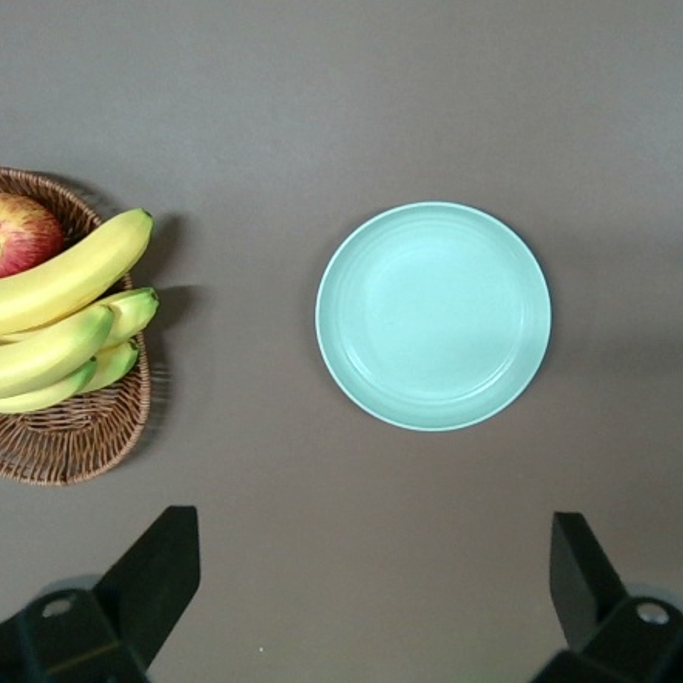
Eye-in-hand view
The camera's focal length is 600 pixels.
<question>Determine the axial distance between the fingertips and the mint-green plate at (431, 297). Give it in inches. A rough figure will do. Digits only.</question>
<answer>14</answer>
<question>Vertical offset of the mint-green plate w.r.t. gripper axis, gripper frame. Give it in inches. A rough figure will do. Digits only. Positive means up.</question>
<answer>+2</answer>
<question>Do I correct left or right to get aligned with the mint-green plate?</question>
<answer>right</answer>
